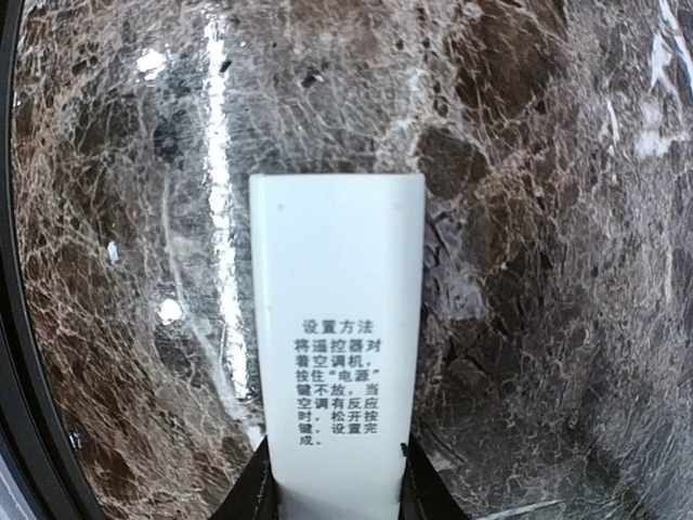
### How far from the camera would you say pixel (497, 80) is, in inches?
Roughly 3.0 in

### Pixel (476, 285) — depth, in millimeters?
Roughly 86 mm

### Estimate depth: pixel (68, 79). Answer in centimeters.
Roughly 7.8 cm

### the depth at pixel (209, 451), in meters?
Roughly 0.098 m

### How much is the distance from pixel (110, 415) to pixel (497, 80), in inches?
Roughly 5.8 in

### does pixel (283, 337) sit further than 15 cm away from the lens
No

